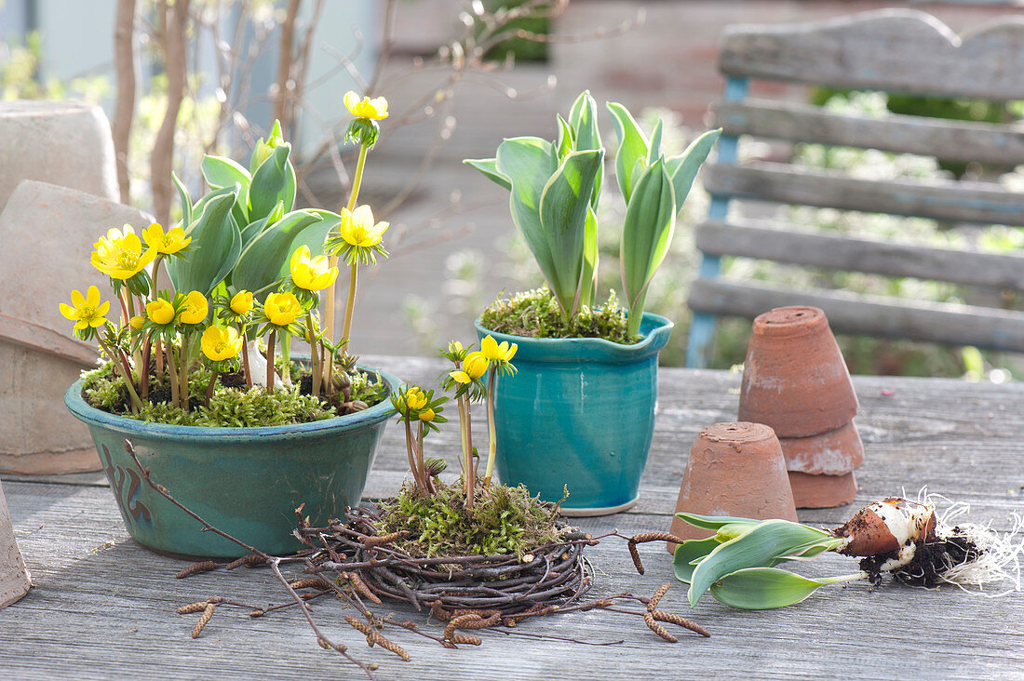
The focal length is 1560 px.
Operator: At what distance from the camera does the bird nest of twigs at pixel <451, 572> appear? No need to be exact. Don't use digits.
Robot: eighty-six centimetres
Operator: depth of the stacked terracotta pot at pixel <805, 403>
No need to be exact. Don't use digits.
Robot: one hundred four centimetres
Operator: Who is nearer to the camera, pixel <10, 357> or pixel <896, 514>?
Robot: pixel <896, 514>
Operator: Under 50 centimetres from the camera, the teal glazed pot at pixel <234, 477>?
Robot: no
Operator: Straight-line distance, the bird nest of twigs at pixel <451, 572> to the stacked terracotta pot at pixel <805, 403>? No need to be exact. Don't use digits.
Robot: thirty-one centimetres
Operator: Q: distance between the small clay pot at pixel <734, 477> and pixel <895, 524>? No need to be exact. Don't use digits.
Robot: ten centimetres
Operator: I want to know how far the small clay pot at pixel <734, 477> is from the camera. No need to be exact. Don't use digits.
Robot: ninety-four centimetres
